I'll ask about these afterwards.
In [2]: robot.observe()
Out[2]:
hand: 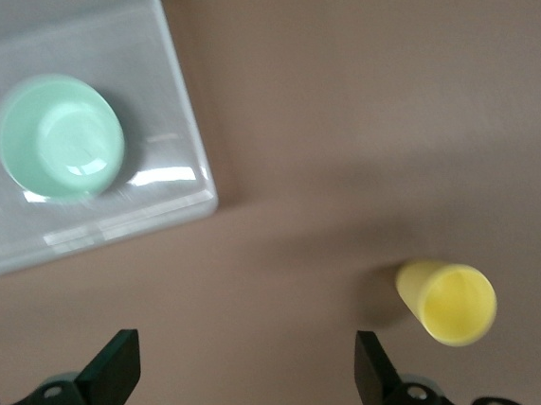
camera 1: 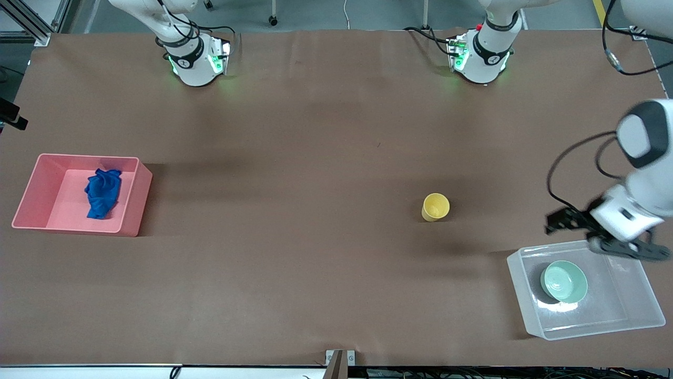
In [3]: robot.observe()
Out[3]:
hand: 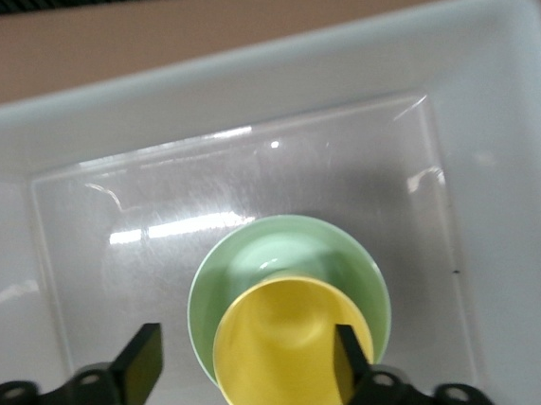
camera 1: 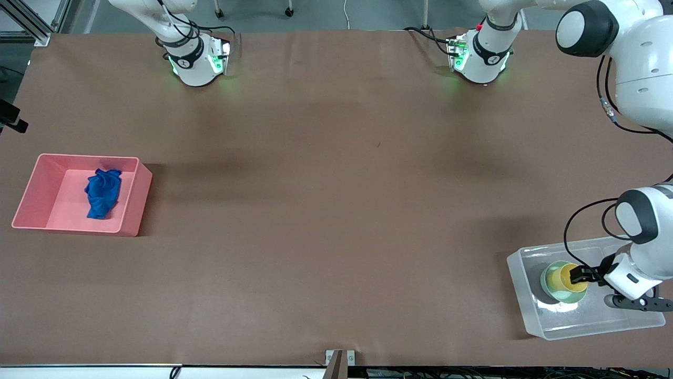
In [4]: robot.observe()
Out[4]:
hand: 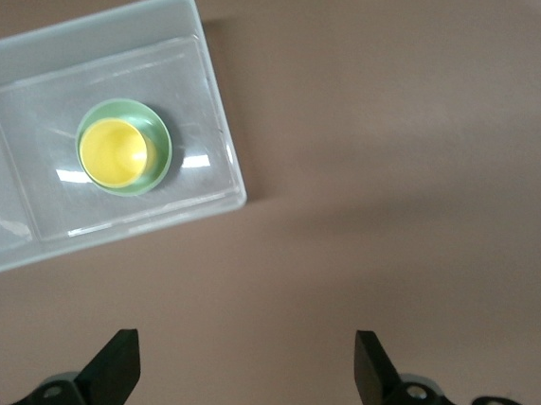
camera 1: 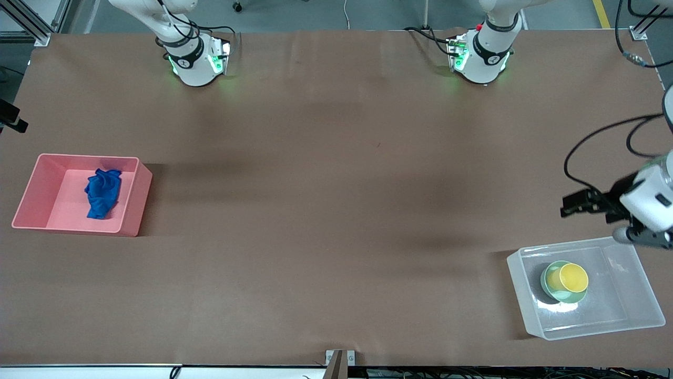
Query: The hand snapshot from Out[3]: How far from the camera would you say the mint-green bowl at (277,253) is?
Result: I'd estimate 0.253 m.
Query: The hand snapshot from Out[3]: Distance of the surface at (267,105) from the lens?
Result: Somewhere near 0.228 m.
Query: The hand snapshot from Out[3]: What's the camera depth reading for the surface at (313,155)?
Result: The camera is 0.259 m from the surface at (313,155).
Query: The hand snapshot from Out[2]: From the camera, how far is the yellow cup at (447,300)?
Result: Around 0.405 m.
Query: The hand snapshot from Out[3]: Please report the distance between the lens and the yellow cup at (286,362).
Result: Depth: 0.228 m.
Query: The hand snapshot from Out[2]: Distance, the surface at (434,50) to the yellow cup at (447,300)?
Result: Close to 0.281 m.
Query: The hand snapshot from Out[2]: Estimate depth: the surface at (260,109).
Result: Around 0.408 m.
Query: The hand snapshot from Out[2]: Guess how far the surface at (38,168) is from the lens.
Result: It's 0.393 m away.
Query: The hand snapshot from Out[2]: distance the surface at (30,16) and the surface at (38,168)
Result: Estimated: 0.150 m.
